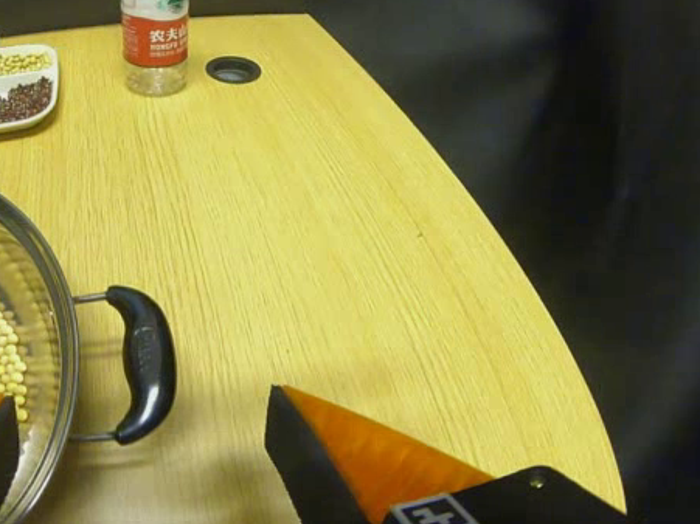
the surface at (385, 330) z distance from camera = 12 in
the surface at (339, 479) camera distance = 4 in
farther from viewpoint the surface at (325, 51) vs the surface at (325, 298) = the surface at (325, 51)
